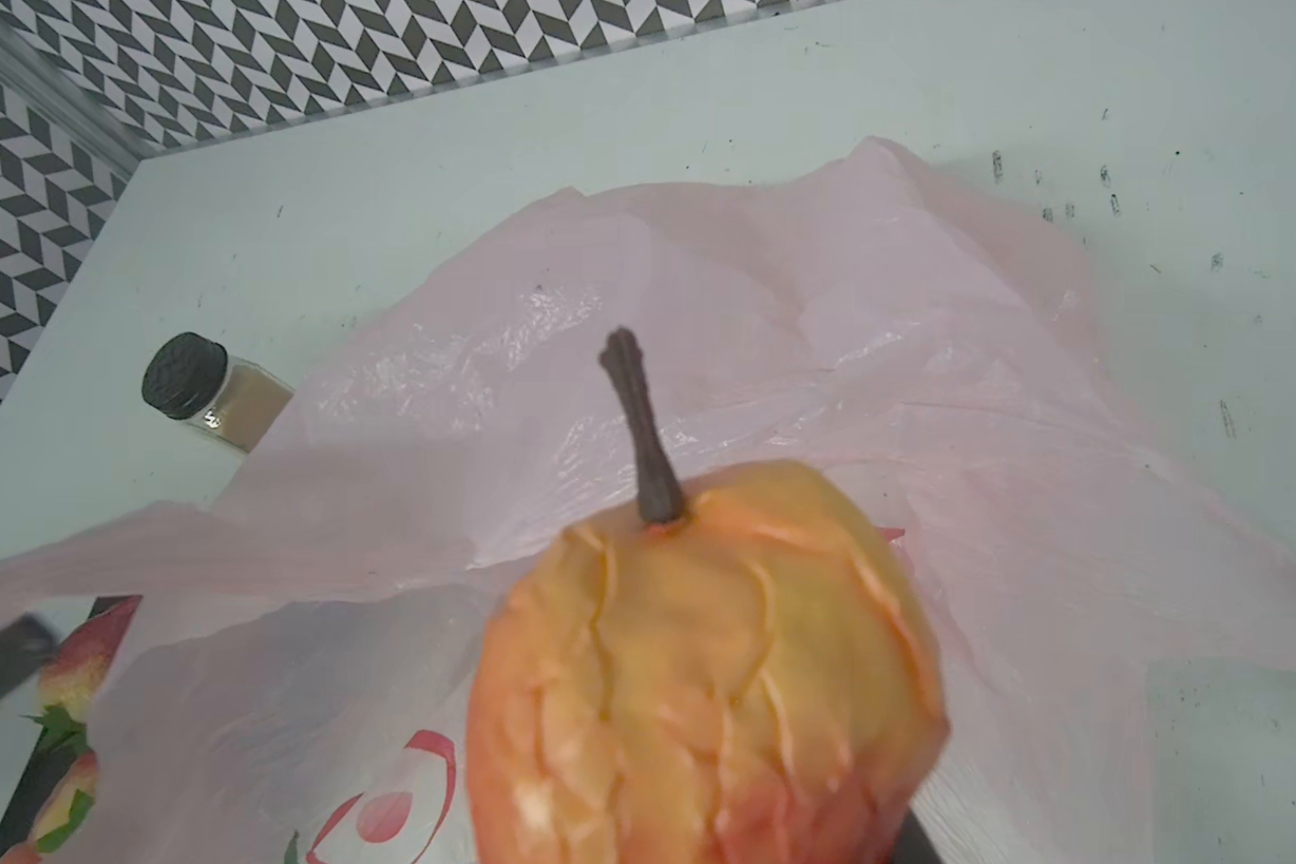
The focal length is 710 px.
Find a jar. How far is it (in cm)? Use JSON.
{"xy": [212, 391], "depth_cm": 37.0}
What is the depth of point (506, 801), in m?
0.06
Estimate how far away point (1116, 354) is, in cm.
30.8
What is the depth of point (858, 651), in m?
0.07
